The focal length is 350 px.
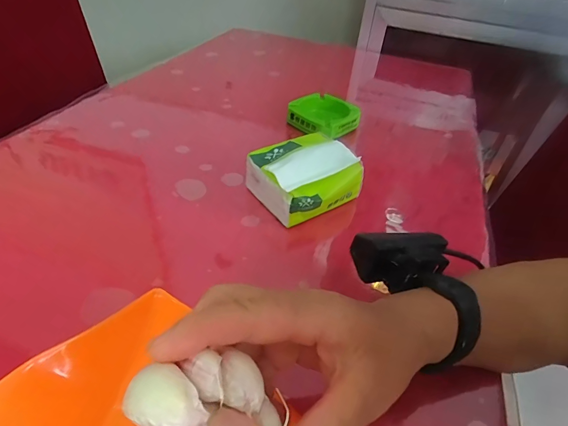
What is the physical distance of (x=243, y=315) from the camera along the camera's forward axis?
134 mm

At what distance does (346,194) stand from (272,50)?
2.102 feet

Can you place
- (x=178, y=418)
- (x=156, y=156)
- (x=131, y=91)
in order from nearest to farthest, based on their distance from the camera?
(x=178, y=418) < (x=156, y=156) < (x=131, y=91)

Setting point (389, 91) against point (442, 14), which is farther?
point (389, 91)

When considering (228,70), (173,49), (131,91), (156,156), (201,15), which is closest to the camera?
(156,156)

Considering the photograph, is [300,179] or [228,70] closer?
[300,179]

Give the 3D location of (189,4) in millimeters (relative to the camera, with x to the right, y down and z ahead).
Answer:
(-341, -756, 1261)

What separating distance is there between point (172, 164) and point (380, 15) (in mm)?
642

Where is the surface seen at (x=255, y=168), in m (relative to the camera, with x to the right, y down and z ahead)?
(-0.031, -0.049, 0.379)

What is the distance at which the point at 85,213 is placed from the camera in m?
0.38

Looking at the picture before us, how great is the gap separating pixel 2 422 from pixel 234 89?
3.367ft

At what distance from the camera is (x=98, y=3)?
135.1cm

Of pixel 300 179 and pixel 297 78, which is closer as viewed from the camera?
pixel 300 179

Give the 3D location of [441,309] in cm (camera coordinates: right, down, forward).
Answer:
(9.3, 5.7, 20.4)

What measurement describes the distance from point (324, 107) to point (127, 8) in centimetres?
119.7

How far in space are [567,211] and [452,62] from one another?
417 millimetres

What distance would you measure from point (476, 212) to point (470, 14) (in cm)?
58.7

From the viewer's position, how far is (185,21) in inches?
52.68

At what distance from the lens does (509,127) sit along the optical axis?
108.9 centimetres

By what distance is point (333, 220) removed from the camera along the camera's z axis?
1.292ft

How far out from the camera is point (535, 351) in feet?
0.84

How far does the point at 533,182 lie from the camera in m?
0.69

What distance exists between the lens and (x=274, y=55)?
0.90 metres
